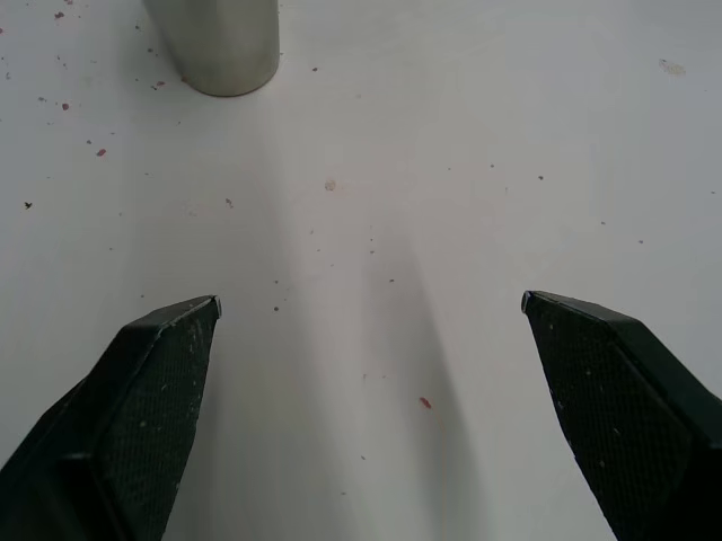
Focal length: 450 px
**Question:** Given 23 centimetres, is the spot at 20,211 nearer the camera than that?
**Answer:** yes

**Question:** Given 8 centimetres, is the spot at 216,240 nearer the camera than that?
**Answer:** no

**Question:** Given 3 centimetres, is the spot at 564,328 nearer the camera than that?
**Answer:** no

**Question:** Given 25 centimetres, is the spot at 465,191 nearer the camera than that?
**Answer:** yes

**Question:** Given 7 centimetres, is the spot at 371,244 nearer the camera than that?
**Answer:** no

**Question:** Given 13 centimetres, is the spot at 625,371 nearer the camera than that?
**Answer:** yes

